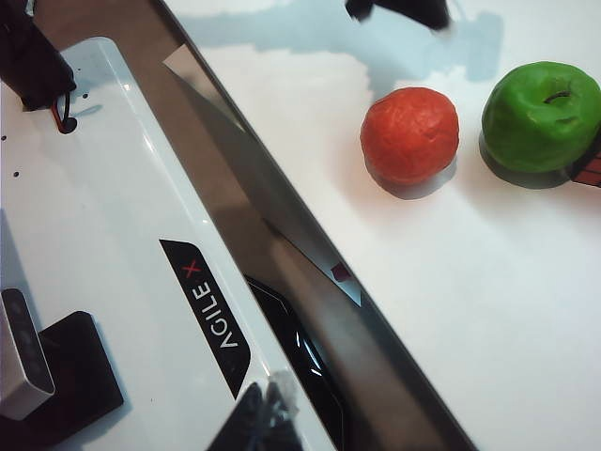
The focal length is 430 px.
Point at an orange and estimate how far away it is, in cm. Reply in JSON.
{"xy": [410, 134], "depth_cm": 29.6}
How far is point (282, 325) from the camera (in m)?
1.023
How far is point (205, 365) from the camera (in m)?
0.332
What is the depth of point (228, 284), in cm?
35.7
